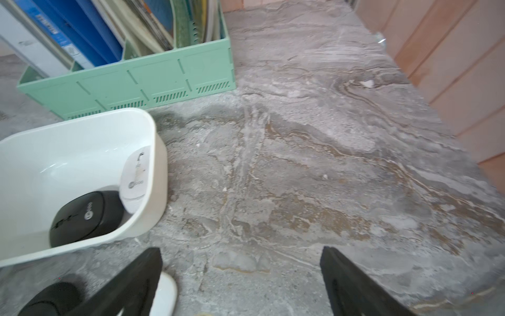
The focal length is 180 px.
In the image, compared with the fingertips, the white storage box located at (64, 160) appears higher.
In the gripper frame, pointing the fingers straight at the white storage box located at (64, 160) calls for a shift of 304mm left and 53mm down.
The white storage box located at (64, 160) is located 367mm from the end effector's fingertips.
